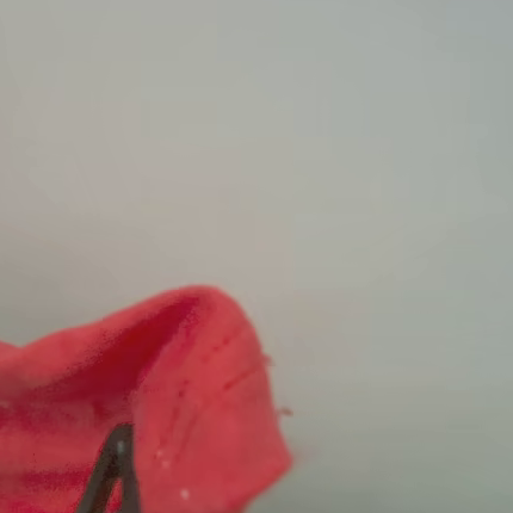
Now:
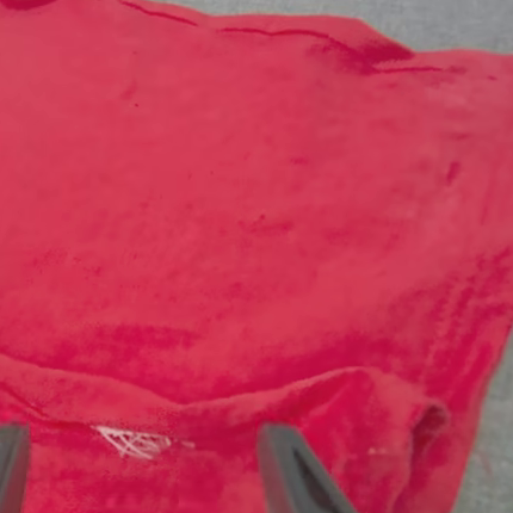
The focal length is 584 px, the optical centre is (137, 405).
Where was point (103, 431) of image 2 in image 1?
moved
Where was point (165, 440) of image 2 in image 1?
moved
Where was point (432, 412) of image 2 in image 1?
moved
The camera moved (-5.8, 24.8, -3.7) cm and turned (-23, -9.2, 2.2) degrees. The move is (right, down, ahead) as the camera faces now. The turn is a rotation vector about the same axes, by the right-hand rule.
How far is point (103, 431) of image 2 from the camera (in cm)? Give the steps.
Same point in image 1: it moved, so can't triangulate
Depth by eye ≈ 15.9 cm
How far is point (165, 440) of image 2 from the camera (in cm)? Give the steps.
Same point in image 1: it moved, so can't triangulate
Depth by eye ≈ 15.5 cm
